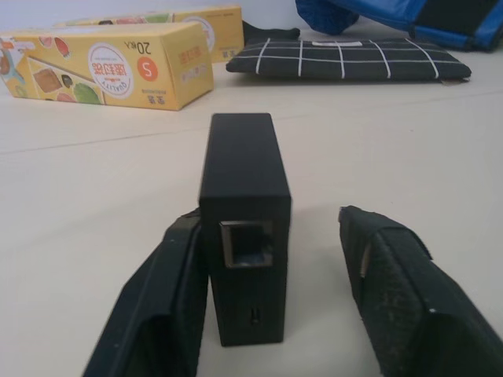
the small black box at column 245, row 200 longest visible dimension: 7.3 cm.
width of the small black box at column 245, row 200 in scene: 2.0 cm.
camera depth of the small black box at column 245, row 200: 6.8 cm.
